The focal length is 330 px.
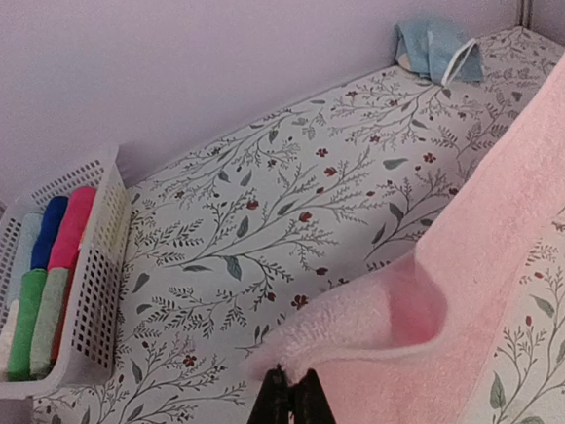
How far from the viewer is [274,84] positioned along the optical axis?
0.525 metres

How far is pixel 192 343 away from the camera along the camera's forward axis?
317mm

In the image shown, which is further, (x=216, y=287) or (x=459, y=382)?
(x=216, y=287)

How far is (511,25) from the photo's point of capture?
1.891 feet

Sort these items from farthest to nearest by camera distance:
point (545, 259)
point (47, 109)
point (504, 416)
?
1. point (47, 109)
2. point (545, 259)
3. point (504, 416)

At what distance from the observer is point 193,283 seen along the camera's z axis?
365 mm

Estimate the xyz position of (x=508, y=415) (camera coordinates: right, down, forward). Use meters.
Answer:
(0.182, 0.165, 0.189)

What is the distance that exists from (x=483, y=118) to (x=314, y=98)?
10.69 inches

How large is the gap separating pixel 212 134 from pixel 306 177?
21.7cm

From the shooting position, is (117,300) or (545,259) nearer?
(545,259)

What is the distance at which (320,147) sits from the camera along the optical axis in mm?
447

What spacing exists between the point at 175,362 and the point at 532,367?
33.9cm

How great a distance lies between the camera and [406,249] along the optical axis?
1.040 ft

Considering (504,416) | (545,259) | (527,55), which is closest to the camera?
(504,416)

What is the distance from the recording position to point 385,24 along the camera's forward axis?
507 millimetres

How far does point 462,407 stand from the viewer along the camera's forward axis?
0.680 ft

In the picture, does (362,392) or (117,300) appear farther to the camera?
(117,300)

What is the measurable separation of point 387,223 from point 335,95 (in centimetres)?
27.4

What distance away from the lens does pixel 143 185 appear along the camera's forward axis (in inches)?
20.33

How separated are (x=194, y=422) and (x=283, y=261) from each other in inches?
7.47

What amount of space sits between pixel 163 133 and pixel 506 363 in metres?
0.551

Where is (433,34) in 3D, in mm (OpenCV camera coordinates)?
(242, -287, 445)

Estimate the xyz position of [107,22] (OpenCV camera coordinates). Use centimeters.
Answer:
(-24.4, -26.2, 36.7)
